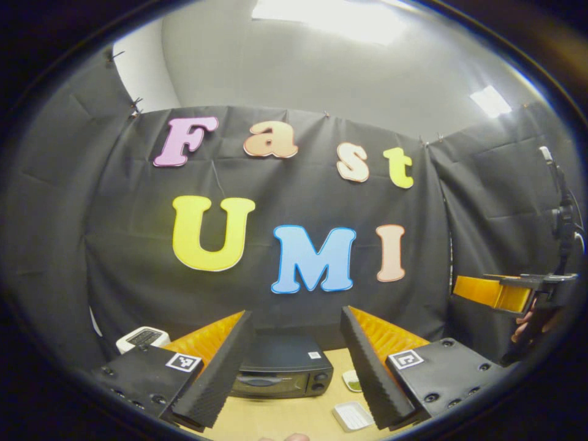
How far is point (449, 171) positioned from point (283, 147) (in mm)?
705

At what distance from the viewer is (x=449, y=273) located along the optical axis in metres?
0.583

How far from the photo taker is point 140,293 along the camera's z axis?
496mm

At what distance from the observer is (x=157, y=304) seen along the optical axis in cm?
50.2

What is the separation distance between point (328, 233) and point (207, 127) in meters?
0.619

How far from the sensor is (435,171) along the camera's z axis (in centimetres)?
65.6

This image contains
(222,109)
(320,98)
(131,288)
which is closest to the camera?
(131,288)

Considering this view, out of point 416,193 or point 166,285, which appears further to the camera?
point 416,193

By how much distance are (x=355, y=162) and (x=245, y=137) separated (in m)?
0.410

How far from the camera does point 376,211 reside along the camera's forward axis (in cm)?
65.7

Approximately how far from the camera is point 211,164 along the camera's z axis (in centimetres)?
58.4

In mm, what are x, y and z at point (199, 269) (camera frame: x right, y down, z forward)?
(-296, 174, 544)

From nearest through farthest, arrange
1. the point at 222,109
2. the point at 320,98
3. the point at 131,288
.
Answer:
the point at 131,288 → the point at 222,109 → the point at 320,98

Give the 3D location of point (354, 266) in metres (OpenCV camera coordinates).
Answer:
(0.208, 0.178, 0.626)

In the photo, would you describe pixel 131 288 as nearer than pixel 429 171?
Yes

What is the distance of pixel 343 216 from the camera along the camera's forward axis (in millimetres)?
638

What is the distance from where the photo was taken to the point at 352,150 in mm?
673

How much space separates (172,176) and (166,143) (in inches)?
6.88

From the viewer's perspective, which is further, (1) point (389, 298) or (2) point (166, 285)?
(1) point (389, 298)

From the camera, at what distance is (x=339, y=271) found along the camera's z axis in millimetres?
604

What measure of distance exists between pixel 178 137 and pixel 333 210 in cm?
64.9

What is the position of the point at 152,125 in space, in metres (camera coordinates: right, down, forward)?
(-0.583, -0.452, 0.561)

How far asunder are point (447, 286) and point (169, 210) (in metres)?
1.095
